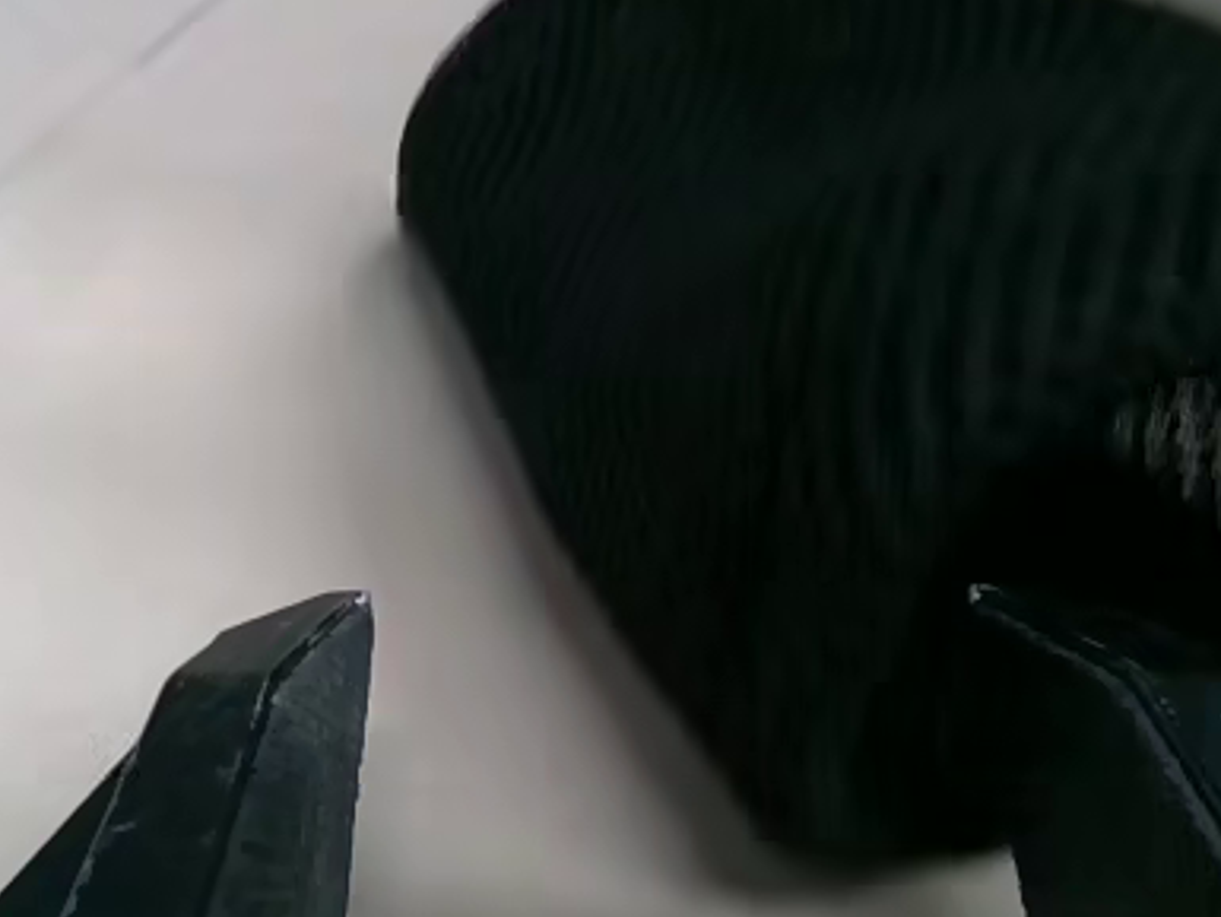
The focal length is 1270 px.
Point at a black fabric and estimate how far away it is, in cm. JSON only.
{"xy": [886, 268], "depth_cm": 8.7}
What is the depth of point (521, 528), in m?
0.14
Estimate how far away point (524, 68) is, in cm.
16.9
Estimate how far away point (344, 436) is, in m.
0.16
